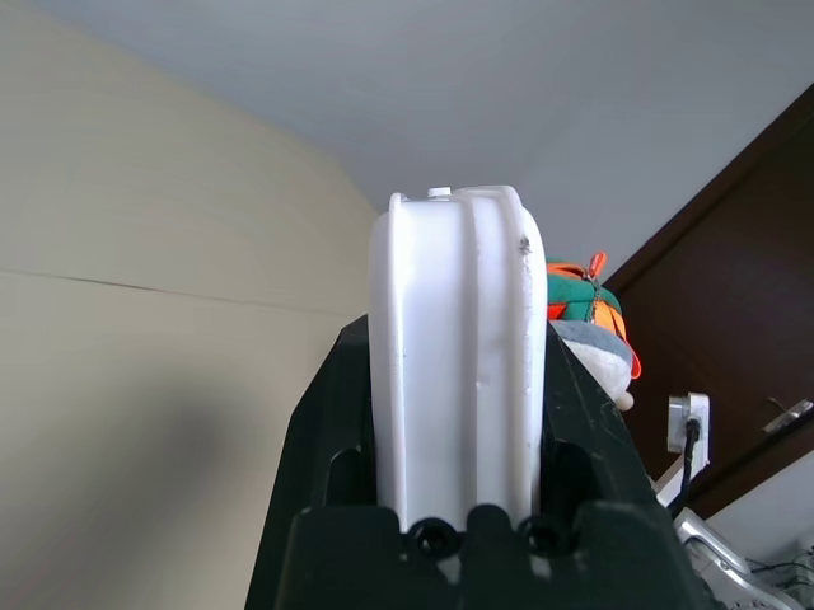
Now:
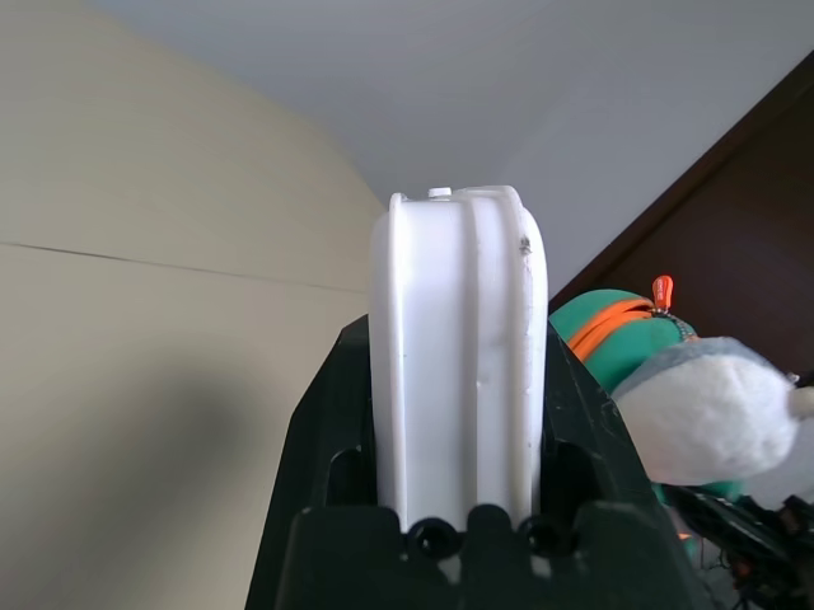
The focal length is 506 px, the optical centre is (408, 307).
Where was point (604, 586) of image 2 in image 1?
on the gripper
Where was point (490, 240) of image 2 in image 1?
moved
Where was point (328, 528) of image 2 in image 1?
on the gripper
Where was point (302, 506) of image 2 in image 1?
on the gripper
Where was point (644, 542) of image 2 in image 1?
on the gripper
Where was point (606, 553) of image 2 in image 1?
on the gripper
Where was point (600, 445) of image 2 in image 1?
on the gripper
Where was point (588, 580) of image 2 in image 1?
on the gripper
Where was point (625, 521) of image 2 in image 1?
on the gripper
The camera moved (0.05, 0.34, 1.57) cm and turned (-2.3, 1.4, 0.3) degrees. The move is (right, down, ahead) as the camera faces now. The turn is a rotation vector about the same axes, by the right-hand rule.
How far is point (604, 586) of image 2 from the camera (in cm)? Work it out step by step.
In image 1: it moves with the camera, so can't triangulate
Depth ≈ 5.4 cm
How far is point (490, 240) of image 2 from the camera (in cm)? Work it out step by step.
In image 1: it moved, so can't triangulate
Depth ≈ 7.8 cm
